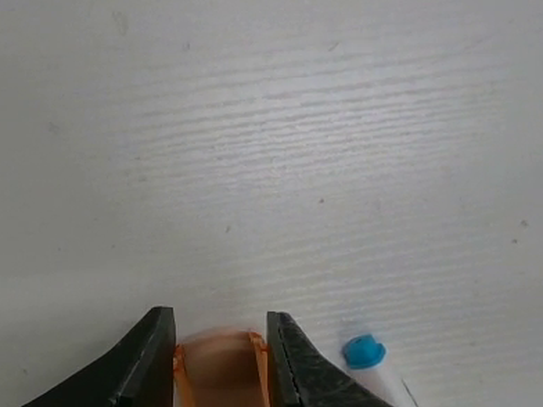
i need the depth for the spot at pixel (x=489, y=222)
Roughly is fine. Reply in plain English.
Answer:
The spot at pixel (x=489, y=222) sits 0.19m from the camera.
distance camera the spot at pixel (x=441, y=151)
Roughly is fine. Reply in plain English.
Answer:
Looking through the camera, the spot at pixel (x=441, y=151) is about 0.18m away.
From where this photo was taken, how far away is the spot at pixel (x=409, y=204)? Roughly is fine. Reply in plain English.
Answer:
In this image, the depth of the spot at pixel (x=409, y=204) is roughly 0.18m.
